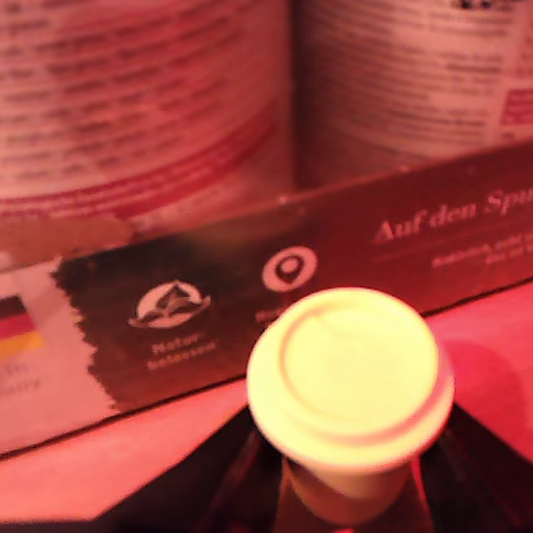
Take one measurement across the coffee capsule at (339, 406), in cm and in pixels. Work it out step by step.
True size ≈ 3.0 cm
Edge pixels: (274, 444), (441, 349)
Size in the image = √((441 - 274)² + (444 - 349)²) = 192 px
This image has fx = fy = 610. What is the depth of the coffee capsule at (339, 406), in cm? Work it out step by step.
Distance from the camera = focal length · true size / size in the image = 610 · 3.0 / 192 = 9.5 cm
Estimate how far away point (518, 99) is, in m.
0.136
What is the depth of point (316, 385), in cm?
9.5
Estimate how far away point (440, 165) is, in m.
0.134
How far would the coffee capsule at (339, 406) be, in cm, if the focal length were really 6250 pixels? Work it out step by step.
Distance from the camera = focal length · true size / size in the image = 6250 · 3.0 / 192 = 97.7 cm
